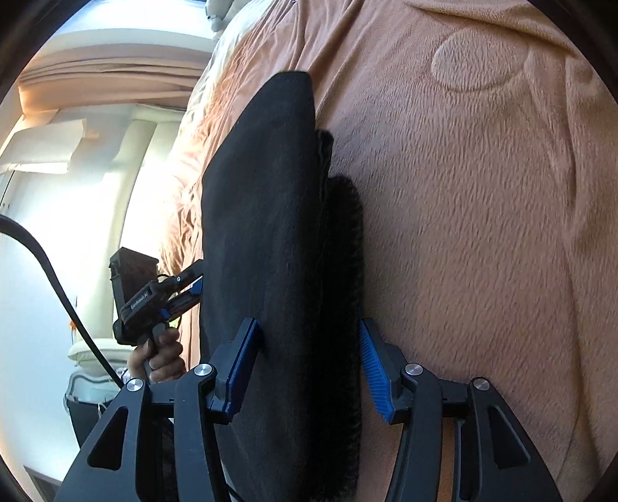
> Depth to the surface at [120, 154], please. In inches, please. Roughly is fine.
I'd say 42 in.
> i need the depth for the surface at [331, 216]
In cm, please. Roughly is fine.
Estimated at 14 cm.
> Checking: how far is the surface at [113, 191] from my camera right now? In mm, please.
That's 1033 mm.
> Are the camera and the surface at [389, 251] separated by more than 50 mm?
yes
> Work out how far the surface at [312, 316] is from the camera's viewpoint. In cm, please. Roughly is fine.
The depth is 10 cm.
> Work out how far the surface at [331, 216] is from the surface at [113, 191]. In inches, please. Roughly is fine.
About 57 in, straight-line.
